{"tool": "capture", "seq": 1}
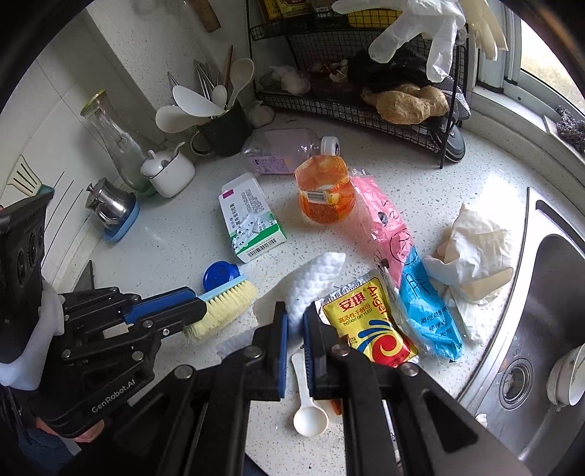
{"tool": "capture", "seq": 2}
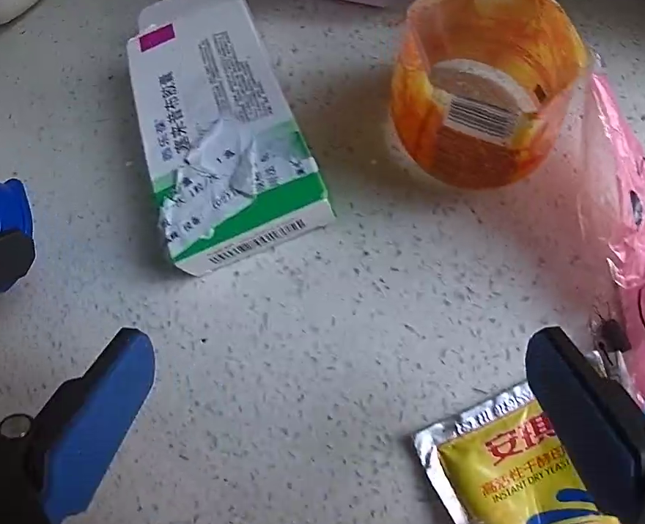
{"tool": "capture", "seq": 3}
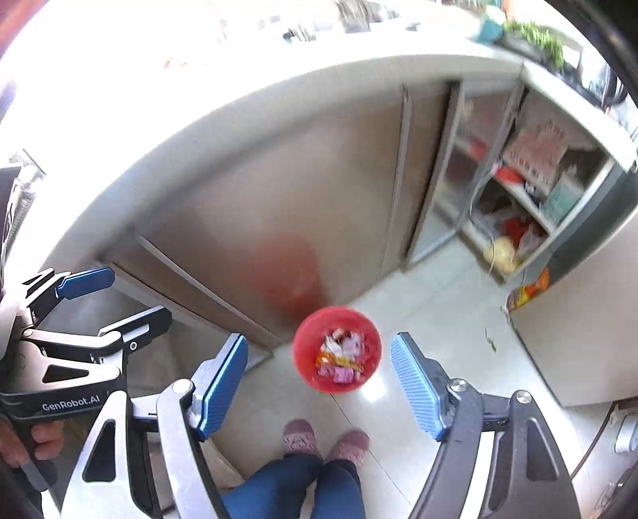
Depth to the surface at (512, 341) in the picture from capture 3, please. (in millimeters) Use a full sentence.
From where the picture was taken, the surface at (512, 341) in the picture from capture 3 is about 682 millimetres away.
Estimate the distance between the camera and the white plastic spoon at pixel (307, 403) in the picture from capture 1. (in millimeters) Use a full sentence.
The scene depth at the white plastic spoon at pixel (307, 403) in the picture from capture 1 is 160 millimetres.
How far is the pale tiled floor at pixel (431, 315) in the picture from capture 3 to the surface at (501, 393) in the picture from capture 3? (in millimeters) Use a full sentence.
Taking depth into account, the pale tiled floor at pixel (431, 315) in the picture from capture 3 and the surface at (501, 393) in the picture from capture 3 are 417 millimetres apart.
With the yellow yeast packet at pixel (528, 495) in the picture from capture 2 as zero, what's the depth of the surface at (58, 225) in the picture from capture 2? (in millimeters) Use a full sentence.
How much farther the surface at (58, 225) in the picture from capture 2 is than the yellow yeast packet at pixel (528, 495) in the picture from capture 2 from the camera: 55 millimetres.
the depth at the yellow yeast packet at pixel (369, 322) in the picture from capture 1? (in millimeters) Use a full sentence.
The yellow yeast packet at pixel (369, 322) in the picture from capture 1 has a depth from the camera of 179 millimetres.
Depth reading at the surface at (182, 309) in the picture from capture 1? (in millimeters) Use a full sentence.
The distance between the lens and the surface at (182, 309) in the picture from capture 1 is 130 millimetres.
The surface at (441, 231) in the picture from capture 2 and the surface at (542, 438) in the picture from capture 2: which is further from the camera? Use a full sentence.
Of the surface at (441, 231) in the picture from capture 2 and the surface at (542, 438) in the picture from capture 2, the one with the larger depth is the surface at (441, 231) in the picture from capture 2.
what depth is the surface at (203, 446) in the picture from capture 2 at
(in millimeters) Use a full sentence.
As far as I can tell, the surface at (203, 446) in the picture from capture 2 is 158 millimetres from the camera.
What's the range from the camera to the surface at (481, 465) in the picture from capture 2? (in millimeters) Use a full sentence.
Along the camera's viewing axis, the surface at (481, 465) in the picture from capture 2 is 140 millimetres out.
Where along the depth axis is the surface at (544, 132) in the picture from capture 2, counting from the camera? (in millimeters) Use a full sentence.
From the lens, the surface at (544, 132) in the picture from capture 2 is about 129 millimetres away.
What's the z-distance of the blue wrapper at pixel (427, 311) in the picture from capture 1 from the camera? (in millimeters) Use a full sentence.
The distance from the camera to the blue wrapper at pixel (427, 311) in the picture from capture 1 is 160 millimetres.
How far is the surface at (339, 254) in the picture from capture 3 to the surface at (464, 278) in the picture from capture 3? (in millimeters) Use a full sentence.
A straight line from the surface at (339, 254) in the picture from capture 3 to the surface at (464, 278) in the picture from capture 3 would be 606 millimetres long.
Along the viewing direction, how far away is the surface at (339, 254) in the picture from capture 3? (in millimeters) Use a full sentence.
The estimated depth of the surface at (339, 254) in the picture from capture 3 from the camera is 509 millimetres.
